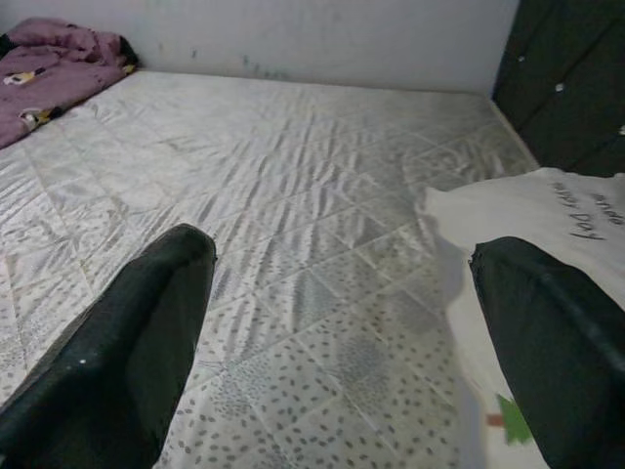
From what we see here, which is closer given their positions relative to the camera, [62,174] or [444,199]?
[444,199]

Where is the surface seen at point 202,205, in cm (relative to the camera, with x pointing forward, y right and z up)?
(77.4, -21.5, 4.9)

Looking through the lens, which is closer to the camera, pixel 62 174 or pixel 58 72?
pixel 62 174

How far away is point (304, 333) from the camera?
0.544 m

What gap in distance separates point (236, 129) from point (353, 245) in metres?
0.538

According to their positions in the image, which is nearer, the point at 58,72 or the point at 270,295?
the point at 270,295

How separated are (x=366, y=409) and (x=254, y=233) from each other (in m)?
0.362

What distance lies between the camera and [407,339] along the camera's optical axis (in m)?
0.548

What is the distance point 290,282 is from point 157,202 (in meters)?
0.341

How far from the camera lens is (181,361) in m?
0.081

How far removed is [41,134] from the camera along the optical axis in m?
1.013

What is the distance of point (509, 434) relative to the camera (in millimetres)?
350

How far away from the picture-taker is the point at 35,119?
3.417 feet

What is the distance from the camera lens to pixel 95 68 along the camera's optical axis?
132.9 cm

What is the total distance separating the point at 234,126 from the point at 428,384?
0.820 meters

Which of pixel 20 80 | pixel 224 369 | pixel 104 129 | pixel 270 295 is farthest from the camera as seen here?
pixel 20 80

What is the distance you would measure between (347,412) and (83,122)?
1.036 metres

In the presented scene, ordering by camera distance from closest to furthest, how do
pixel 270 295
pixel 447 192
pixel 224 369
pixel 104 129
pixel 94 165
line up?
pixel 224 369 → pixel 270 295 → pixel 447 192 → pixel 94 165 → pixel 104 129

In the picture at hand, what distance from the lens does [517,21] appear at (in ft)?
3.733

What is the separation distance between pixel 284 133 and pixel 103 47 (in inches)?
30.56

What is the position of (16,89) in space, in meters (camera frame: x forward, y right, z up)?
(1.180, -0.881, 0.419)

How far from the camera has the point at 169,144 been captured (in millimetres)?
980

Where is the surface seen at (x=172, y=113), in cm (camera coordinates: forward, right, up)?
(113.0, -40.2, 33.3)
